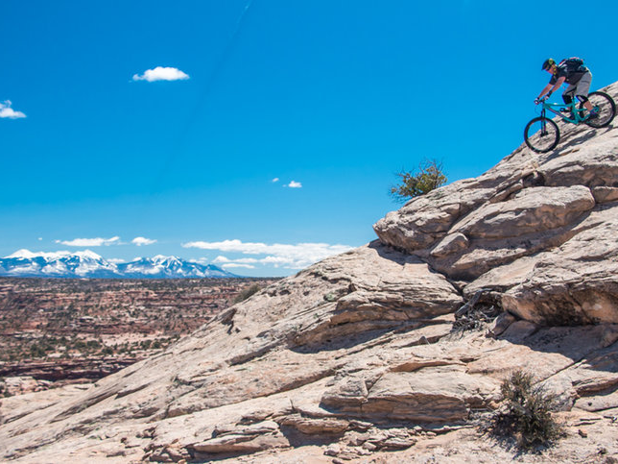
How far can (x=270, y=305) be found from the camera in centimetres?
1483

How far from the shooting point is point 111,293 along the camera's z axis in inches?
3011

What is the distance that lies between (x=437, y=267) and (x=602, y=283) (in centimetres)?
484

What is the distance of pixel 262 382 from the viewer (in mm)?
10645

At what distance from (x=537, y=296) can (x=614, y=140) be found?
5.85 meters

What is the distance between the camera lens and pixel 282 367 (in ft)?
36.0

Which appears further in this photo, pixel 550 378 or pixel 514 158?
pixel 514 158

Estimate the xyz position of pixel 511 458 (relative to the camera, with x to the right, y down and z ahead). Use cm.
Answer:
(315, 353, 664)

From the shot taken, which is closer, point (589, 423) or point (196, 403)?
point (589, 423)

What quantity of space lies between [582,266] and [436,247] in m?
4.62

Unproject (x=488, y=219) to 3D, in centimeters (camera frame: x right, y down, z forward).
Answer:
(515, -35, 1219)

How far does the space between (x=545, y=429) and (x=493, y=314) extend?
3768 mm

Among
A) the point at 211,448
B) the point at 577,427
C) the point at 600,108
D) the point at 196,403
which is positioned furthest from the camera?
the point at 600,108

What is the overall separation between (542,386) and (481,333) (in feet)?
8.11

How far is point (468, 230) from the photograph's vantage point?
41.1 ft

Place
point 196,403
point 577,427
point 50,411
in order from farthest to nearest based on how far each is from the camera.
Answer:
point 50,411, point 196,403, point 577,427

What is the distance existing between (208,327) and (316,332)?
6895mm

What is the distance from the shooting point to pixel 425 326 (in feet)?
35.9

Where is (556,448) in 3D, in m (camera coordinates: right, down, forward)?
(3.76, 3.29, 6.48)

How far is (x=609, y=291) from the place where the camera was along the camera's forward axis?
8.04m

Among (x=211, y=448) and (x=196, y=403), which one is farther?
(x=196, y=403)

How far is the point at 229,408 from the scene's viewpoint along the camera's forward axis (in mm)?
10054

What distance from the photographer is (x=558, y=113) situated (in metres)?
14.0
